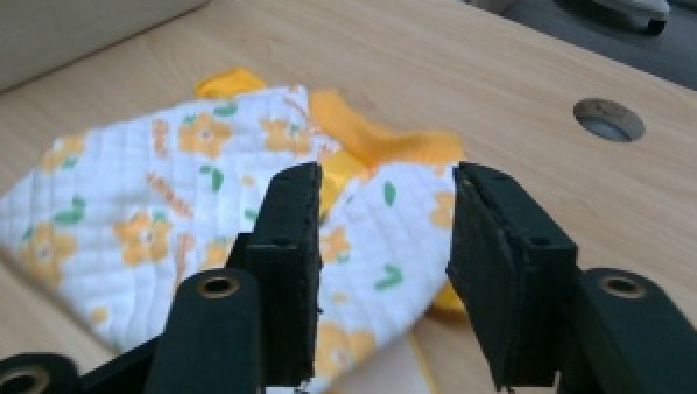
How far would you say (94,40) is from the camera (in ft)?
1.195

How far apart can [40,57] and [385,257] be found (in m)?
0.279

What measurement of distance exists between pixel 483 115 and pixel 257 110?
0.517 feet

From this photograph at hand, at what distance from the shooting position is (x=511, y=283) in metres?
0.075

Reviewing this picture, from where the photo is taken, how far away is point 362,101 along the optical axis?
0.354m

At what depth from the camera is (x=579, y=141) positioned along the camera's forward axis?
34.1 centimetres

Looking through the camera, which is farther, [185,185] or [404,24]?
[404,24]

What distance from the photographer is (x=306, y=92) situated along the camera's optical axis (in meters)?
0.327

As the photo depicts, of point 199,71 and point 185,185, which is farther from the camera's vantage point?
point 199,71

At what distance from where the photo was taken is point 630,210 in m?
0.300

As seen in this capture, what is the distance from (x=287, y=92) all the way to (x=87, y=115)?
0.132m

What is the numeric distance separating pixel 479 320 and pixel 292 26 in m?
0.374

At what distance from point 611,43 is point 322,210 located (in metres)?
1.579

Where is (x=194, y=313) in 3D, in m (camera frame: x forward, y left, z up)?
(0.063, 0.019, -0.014)

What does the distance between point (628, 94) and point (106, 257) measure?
14.66 inches

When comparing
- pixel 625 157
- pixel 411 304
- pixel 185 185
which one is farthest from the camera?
pixel 625 157

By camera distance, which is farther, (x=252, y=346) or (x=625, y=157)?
(x=625, y=157)

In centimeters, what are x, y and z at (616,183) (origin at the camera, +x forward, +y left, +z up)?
(31.5, -16.7, 0.9)

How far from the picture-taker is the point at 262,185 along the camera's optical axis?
0.888 ft

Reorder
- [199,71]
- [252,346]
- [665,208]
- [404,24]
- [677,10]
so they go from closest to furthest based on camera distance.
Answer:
[252,346]
[665,208]
[199,71]
[404,24]
[677,10]

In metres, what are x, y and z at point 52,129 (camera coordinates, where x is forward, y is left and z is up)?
(0.315, 0.187, 0.043)

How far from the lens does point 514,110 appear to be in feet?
1.178

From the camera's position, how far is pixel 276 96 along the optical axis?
312 millimetres
